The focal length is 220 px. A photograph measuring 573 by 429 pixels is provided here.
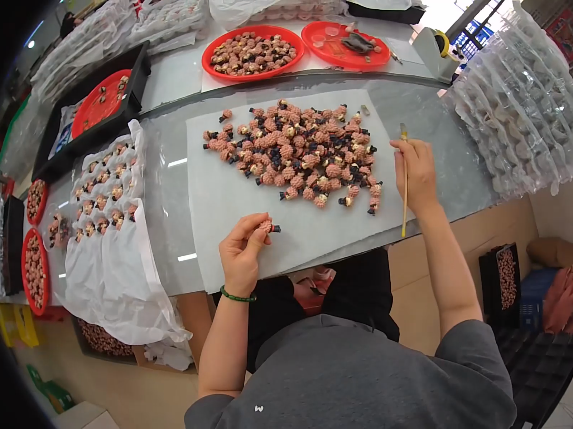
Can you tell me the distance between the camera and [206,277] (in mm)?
329

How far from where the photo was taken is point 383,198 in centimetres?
36.2

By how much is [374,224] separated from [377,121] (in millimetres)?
230

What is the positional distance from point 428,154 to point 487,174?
12.57 inches

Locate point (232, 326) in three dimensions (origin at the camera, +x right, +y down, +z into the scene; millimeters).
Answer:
(-83, 160, 283)

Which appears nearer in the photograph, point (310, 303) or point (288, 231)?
point (288, 231)

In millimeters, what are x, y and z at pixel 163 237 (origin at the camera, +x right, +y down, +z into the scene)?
(-224, 41, 354)

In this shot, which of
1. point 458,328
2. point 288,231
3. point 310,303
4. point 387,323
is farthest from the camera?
point 310,303

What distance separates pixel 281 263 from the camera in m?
0.346

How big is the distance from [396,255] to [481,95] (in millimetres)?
991

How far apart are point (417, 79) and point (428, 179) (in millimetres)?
437

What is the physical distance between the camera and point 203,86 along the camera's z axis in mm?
432

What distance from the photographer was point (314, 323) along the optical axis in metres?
0.407

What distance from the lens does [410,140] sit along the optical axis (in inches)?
11.29

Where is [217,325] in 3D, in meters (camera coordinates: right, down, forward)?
(-0.107, 0.162, 0.286)

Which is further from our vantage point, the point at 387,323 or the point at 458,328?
the point at 387,323

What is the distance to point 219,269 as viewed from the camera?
0.330 metres

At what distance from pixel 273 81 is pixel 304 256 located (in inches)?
15.48

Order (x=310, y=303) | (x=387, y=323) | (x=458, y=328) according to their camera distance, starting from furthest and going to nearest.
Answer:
(x=310, y=303) → (x=387, y=323) → (x=458, y=328)

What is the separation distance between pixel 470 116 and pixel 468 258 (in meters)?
1.283

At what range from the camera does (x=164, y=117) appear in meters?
0.415

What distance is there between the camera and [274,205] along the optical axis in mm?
363
